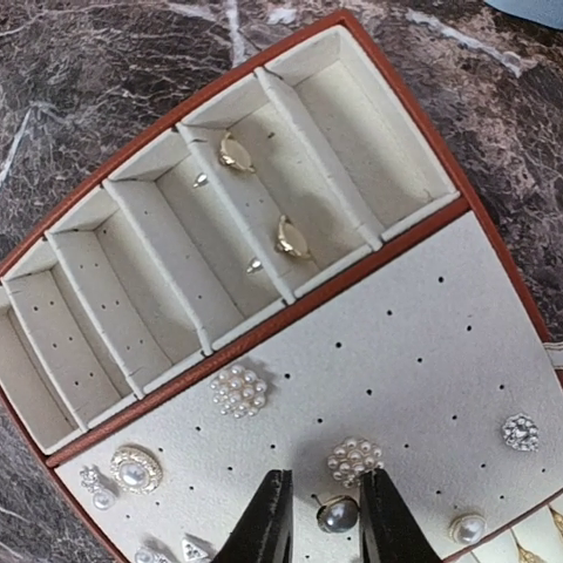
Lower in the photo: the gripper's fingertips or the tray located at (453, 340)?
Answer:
The gripper's fingertips
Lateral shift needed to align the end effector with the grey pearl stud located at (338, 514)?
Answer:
Right by 0.3 centimeters
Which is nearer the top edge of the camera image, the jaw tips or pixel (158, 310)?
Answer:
Pixel (158, 310)
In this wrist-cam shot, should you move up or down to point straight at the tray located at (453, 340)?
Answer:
Up
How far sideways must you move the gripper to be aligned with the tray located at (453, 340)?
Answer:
Right by 3.1 centimeters
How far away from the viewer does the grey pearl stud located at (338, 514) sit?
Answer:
9.3 centimeters
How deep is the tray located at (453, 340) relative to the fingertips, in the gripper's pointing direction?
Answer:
1.6 centimeters
